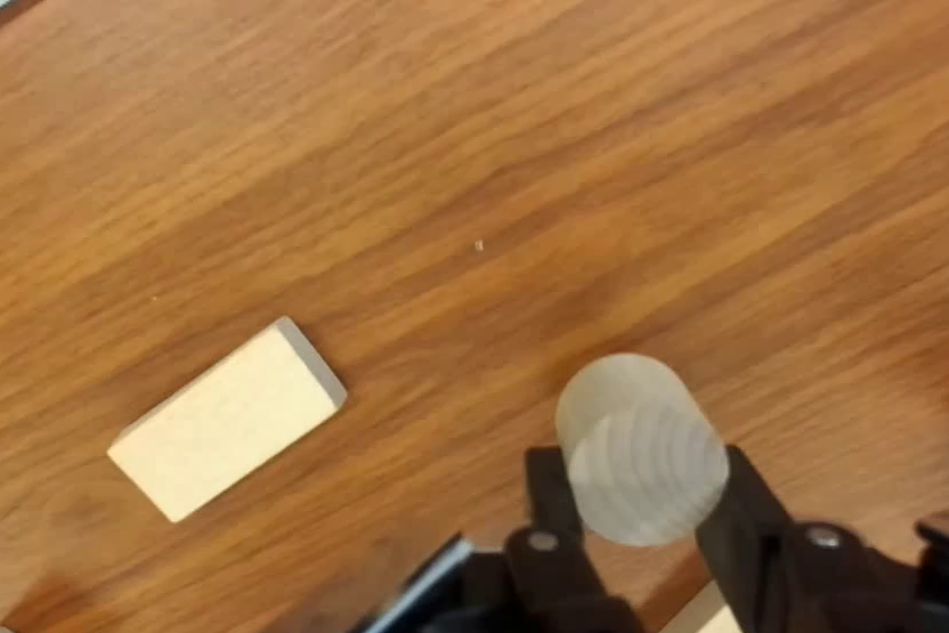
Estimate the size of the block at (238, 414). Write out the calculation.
True size ~ 6.2 cm
Edge pixels: (138, 486), (320, 356)
Apparent size = sqrt((320 - 138)**2 + (486 - 356)**2) = 224 px
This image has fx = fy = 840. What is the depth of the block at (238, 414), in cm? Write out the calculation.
Distance = focal length * true size / apparent size = 840 * 6.2 / 224 = 23.2 cm
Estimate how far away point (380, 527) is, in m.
0.253
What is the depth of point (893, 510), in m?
0.254
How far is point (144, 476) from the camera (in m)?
0.229
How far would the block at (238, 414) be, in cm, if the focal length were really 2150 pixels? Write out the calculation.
Distance = focal length * true size / apparent size = 2150 * 6.2 / 224 = 59.5 cm
